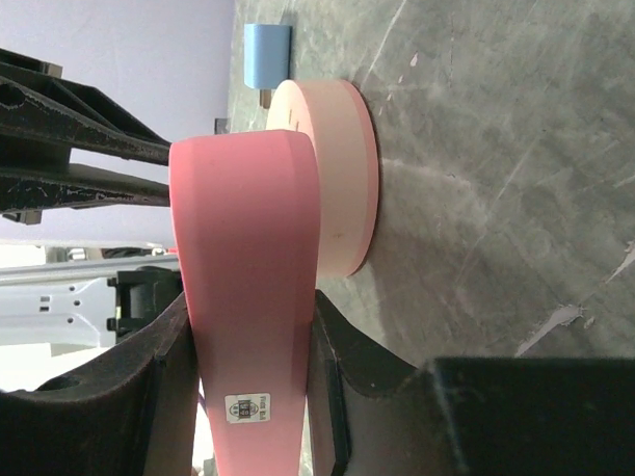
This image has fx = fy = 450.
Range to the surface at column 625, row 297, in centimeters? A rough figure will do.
10cm
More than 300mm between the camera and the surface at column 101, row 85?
Yes
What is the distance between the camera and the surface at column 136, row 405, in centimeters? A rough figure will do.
7cm
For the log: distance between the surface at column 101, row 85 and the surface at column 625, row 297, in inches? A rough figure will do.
25in
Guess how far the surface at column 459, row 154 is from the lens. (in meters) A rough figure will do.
0.14m
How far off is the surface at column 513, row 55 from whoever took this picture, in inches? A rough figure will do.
5in
